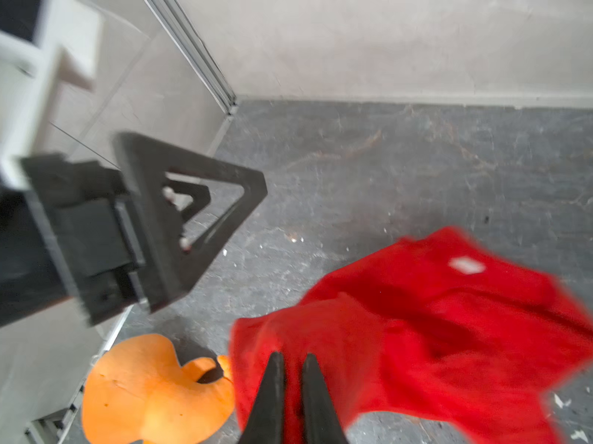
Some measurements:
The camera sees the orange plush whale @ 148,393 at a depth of 30 cm.
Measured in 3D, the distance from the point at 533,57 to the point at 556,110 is 8 cm.
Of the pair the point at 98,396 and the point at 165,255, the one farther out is the point at 98,396.
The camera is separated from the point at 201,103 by 59 cm.
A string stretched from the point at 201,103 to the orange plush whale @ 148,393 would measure 54 cm.
